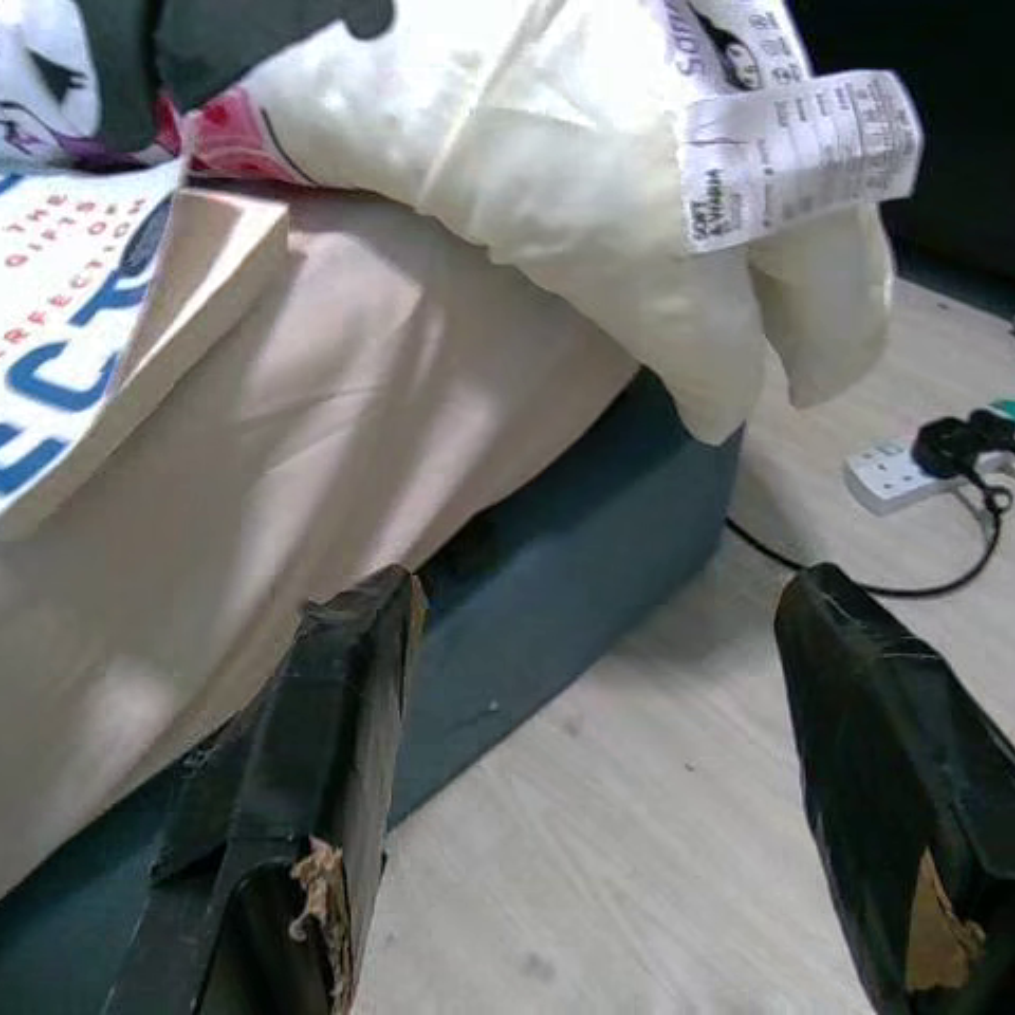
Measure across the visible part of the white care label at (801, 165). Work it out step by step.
Actual size ≈ 4.6 cm
Endpoints: (787, 85), (810, 216)
Apparent size = √((810 − 787)² + (216 − 85)²) = 133 px
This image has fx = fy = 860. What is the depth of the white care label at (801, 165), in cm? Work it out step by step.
Distance from the camera = focal length × actual size / apparent size = 860 × 4.6 / 133 = 29.7 cm
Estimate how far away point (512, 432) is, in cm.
43.5
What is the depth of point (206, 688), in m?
0.372
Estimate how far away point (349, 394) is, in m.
0.357
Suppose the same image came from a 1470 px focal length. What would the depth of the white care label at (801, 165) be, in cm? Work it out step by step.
Distance from the camera = focal length × actual size / apparent size = 1470 × 4.6 / 133 = 50.8 cm
